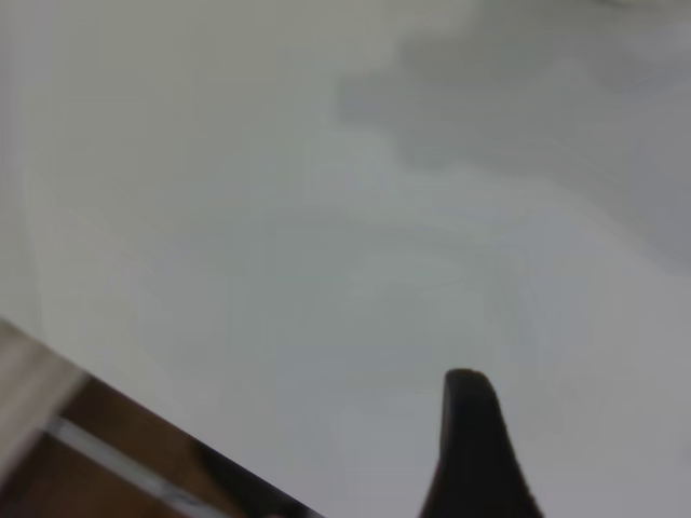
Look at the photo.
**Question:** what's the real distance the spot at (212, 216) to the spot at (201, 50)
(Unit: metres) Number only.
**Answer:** 0.078

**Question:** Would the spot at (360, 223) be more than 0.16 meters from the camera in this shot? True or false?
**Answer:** True.

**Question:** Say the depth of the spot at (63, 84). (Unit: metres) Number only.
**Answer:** 0.302

